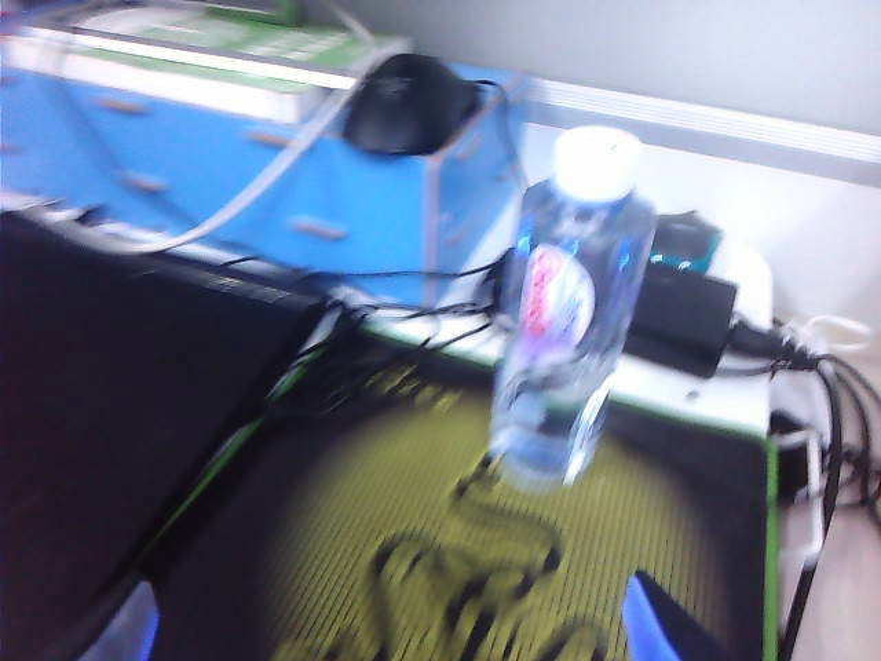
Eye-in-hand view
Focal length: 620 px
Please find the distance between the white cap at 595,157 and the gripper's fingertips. 19.1 centimeters
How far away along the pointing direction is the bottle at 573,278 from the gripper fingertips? 16.5 centimeters
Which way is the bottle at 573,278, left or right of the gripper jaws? right
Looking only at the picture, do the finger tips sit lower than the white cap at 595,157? yes
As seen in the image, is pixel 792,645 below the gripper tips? yes
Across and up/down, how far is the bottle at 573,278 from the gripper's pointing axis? 5.6 centimeters to the right, 3.3 centimeters down
